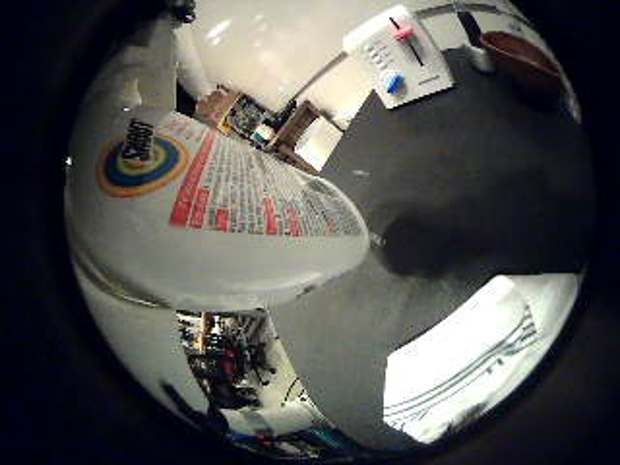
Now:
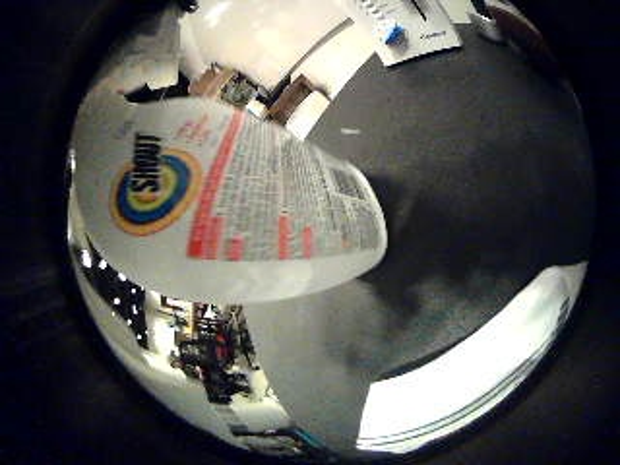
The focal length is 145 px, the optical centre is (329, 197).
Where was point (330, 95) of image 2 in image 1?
[334, 119]
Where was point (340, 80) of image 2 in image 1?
[342, 104]
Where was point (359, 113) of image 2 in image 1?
[366, 154]
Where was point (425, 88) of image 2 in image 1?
[418, 134]
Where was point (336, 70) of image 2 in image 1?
[338, 95]
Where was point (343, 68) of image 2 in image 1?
[345, 94]
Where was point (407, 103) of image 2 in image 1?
[404, 150]
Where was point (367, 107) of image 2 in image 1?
[372, 149]
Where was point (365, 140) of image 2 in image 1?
[373, 181]
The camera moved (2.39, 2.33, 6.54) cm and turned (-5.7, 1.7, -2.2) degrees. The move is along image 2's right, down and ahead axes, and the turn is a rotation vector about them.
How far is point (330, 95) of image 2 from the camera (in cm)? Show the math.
Same point in image 1: (334, 119)
Lens distortion: too large to triangulate
Estimated depth ≈ 97.3 cm
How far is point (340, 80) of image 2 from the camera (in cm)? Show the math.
Same point in image 1: (342, 104)
Lens distortion: too large to triangulate
Estimated depth ≈ 76.3 cm
